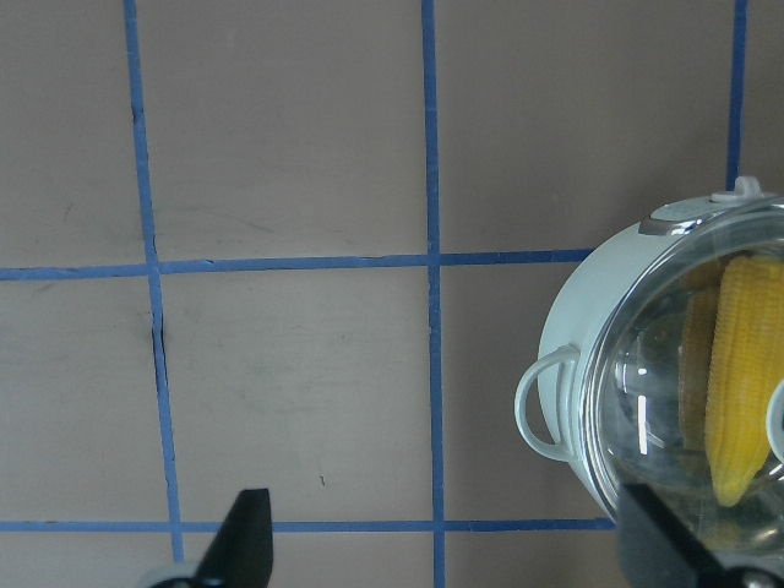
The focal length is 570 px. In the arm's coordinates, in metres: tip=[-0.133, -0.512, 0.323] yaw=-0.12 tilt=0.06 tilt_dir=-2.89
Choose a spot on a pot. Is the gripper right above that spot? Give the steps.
Pot: at (576, 355)
Going straight down, the gripper lands at: (430, 315)
Error right in the image ≈ 0.090 m
Error up in the image ≈ -0.005 m
Image right, in the arm's axes = (cos(yaw), sin(yaw)) = (cos(-0.12), sin(-0.12)) = (0.993, -0.120)
Image up, in the arm's axes = (-sin(yaw), cos(yaw)) = (0.120, 0.993)
Move = error right * image right + error up * image up = 0.090 * (0.993, -0.120) + (-0.005) * (0.120, 0.993) = (0.089, -0.016) m
New position = tip + move = (-0.133, -0.512) + (0.089, -0.016) = (-0.044, -0.528) m
Distance to move = sqrt(0.089^2 + (-0.016)^2) = 0.090 m
Lined up (within 0.02 m)? 0.090 >= 0.02, so no
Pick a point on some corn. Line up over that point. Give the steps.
Corn: at (741, 404)
Going straight down, the gripper lands at: (430, 315)
Error right in the image ≈ 0.212 m
Error up in the image ≈ -0.047 m
Image right, in the arm's axes = (cos(yaw), sin(yaw)) = (cos(-0.12), sin(-0.12)) = (0.993, -0.120)
Image up, in the arm's axes = (-sin(yaw), cos(yaw)) = (0.120, 0.993)
Move = error right * image right + error up * image up = 0.212 * (0.993, -0.120) + (-0.047) * (0.120, 0.993) = (0.205, -0.072) m
New position = tip + move = (-0.133, -0.512) + (0.205, -0.072) = (0.072, -0.584) m
Distance to move = sqrt(0.205^2 + (-0.072)^2) = 0.217 m
Lined up before moving (within 0.02 m)? 0.217 >= 0.02, so no
